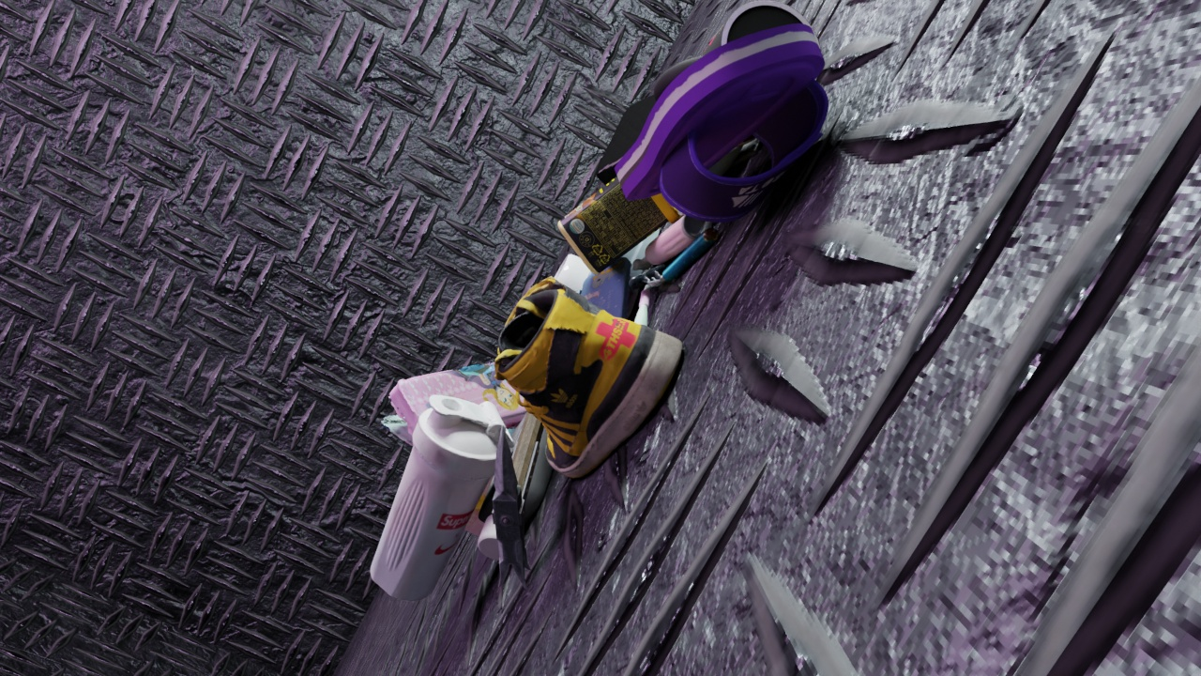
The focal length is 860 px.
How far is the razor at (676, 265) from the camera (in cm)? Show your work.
Edge pixels: (633, 288), (719, 235)
Real size across the view ≈ 9.0 cm
Size in the image = √((719 - 633)² + (288 - 235)²) = 101 px
Distance from the camera = focal length · real size / size in the image = 860 · 9.0 / 101 = 76.6 cm
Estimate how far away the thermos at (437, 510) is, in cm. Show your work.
Edge pixels: (469, 400), (405, 600)
Real size across the view ≈ 21.7 cm
Size in the image = √((469 - 405)² + (600 - 400)²) = 210 px
Distance from the camera = focal length · real size / size in the image = 860 · 21.7 / 210 = 88.9 cm
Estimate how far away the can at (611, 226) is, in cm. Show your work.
Edge pixels: (573, 252), (659, 194)
Real size across the view ≈ 10.6 cm
Size in the image = √((659 - 573)² + (252 - 194)²) = 104 px
Distance from the camera = focal length · real size / size in the image = 860 · 10.6 / 104 = 87.7 cm
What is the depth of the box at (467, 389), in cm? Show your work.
Edge pixels: (381, 420), (518, 399)
Real size across the view ≈ 16.5 cm
Size in the image = √((518 - 381)² + (420 - 399)²) = 139 px
Distance from the camera = focal length · real size / size in the image = 860 · 16.5 / 139 = 102.1 cm
